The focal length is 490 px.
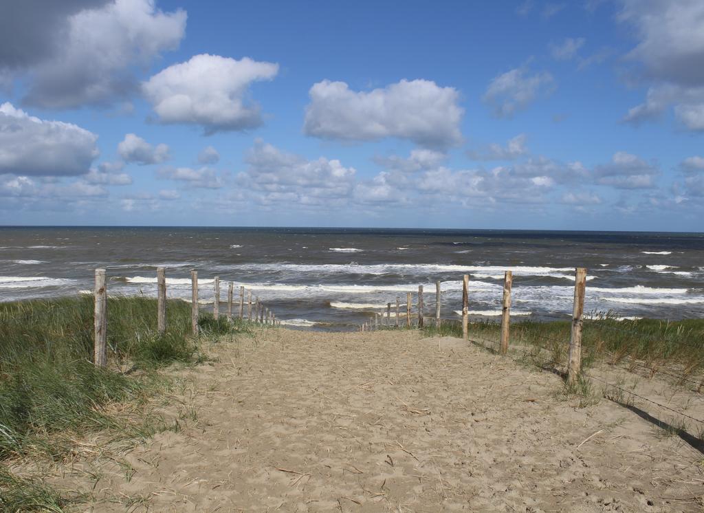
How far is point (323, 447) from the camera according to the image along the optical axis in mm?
5285

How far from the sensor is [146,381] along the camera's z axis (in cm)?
680

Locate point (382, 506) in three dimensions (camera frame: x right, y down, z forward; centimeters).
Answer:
(26, 216, 422)

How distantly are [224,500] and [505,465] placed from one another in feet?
9.07

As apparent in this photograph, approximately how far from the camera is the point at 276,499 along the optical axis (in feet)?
14.0

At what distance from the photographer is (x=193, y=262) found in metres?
52.3

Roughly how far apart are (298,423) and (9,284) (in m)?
35.7

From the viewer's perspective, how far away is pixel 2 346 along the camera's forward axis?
7.19 meters

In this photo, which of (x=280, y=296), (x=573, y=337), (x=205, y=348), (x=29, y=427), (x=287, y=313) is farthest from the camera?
(x=280, y=296)

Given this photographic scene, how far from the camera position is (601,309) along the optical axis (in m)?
26.7

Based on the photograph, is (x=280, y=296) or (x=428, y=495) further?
(x=280, y=296)

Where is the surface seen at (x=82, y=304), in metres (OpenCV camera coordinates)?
(-5.81, 1.03, 10.52)

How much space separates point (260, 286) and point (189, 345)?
25.1m

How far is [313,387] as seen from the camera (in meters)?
7.47

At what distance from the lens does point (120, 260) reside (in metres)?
52.5

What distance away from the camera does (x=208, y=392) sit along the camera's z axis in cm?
686

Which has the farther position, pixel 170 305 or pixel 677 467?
pixel 170 305

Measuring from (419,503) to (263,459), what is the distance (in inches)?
64.5

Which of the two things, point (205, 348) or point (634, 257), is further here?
point (634, 257)

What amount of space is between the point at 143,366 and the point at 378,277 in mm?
33297

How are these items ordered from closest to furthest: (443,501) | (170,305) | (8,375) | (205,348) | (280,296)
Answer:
(443,501) → (8,375) → (205,348) → (170,305) → (280,296)

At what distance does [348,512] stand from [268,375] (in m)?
4.22

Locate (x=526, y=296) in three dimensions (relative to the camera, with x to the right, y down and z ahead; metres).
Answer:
(11.00, 2.49, 30.73)
